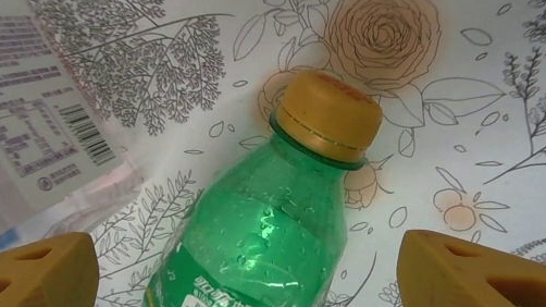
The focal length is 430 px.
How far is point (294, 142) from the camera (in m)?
0.125
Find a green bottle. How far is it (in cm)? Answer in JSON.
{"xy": [267, 240], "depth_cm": 12.1}
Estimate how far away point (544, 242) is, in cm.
14.9
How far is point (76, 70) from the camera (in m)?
0.193
